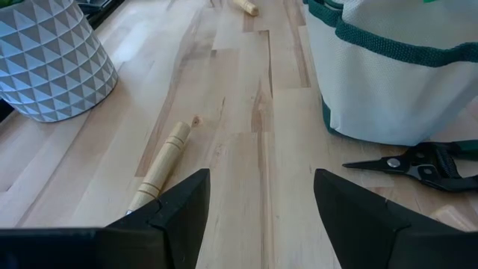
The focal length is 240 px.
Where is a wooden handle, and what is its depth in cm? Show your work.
Position in the image: (148, 191)
Edges: (151, 165), (167, 174)
Size in the image = sqrt((167 - 151)^2 + (174 - 165)^2) = 18 px
Real size ≈ 1.6 cm
Distance = focal length * real size / size in the image = 240 * 1.6 / 18 = 21.3 cm
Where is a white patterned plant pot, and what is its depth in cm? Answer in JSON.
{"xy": [58, 75], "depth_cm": 26.7}
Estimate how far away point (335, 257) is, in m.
0.16
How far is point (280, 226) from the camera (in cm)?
17.4
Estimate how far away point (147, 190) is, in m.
0.20
